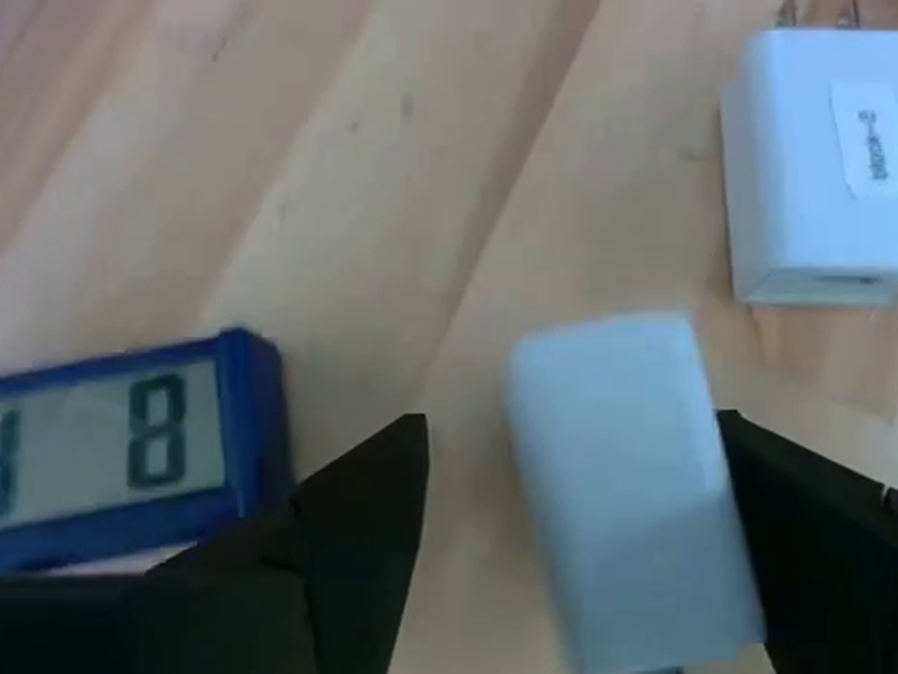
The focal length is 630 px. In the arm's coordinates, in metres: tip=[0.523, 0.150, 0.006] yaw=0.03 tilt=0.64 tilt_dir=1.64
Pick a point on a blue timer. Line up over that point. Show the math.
Blue timer: at (90, 460)
Spot straight below the gripper: (580, 444)
Offset right in the picture ≈ -0.085 m
Offset up in the picture ≈ -0.003 m
Picture right, in the arm's axes = (cos(yaw), sin(yaw)) = (cos(0.03), sin(0.03)) = (1.000, 0.030)
Picture up, in the arm's axes = (-sin(yaw), cos(yaw)) = (-0.030, 1.000)
Move = offset right × picture right + offset up × picture up = -0.085 × (1.000, 0.030) + (-0.003) × (-0.030, 1.000) = (-0.085, -0.006) m
New position = tip + move = (0.523, 0.150) + (-0.085, -0.006) = (0.438, 0.144) m
Distance to move = √((-0.085)² + (-0.006)²) = 0.085 m
Lined up to begin with (within 0.02 m)? 0.085 ≥ 0.02, so no
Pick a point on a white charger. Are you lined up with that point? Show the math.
White charger: at (839, 159)
Spot straight below the gripper: (580, 444)
Offset right in the picture ≈ 0.044 m
Offset up in the picture ≈ 0.047 m
Picture right, in the arm's axes = (cos(yaw), sin(yaw)) = (cos(0.03), sin(0.03)) = (1.000, 0.030)
Picture up, in the arm's axes = (-sin(yaw), cos(yaw)) = (-0.030, 1.000)
Move = offset right × picture right + offset up × picture up = 0.044 × (1.000, 0.030) + 0.047 × (-0.030, 1.000) = (0.043, 0.048) m
New position = tip + move = (0.523, 0.150) + (0.043, 0.048) = (0.566, 0.198) m
Distance to move = √(0.043² + 0.048²) = 0.064 m
Lined up (within 0.02 m)? 0.064 ≥ 0.02, so no
